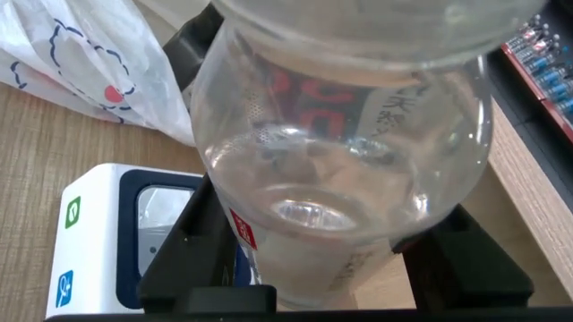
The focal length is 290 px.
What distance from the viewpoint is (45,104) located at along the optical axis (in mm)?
225

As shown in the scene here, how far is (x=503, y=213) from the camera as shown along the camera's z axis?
0.23 m

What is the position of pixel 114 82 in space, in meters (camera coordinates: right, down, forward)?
(-0.124, -0.055, 0.211)

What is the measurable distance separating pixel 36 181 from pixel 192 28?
16.3 centimetres

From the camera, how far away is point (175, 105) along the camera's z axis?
225mm

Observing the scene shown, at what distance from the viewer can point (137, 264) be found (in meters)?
0.17

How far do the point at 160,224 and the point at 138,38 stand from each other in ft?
0.45

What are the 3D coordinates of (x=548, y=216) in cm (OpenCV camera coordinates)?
(18.0, 4.0, 19.9)

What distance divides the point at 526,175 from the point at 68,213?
31.7 cm

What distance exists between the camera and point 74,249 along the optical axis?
171 millimetres

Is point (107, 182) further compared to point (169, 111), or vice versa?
point (169, 111)

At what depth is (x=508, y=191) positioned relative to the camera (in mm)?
217

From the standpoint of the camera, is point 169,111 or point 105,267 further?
point 169,111

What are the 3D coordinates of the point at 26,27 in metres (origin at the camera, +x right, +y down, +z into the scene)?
(-0.172, -0.088, 0.194)

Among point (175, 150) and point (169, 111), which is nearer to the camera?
point (169, 111)

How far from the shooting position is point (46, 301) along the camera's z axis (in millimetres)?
176

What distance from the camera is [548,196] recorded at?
0.658 ft

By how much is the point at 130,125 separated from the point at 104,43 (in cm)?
8.8

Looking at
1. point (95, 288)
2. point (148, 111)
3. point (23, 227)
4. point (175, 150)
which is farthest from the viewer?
point (175, 150)

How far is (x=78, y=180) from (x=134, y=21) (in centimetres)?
12.4

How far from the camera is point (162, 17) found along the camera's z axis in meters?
0.34

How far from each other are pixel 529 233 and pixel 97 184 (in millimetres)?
294

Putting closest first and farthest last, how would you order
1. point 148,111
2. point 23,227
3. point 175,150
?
point 23,227, point 148,111, point 175,150
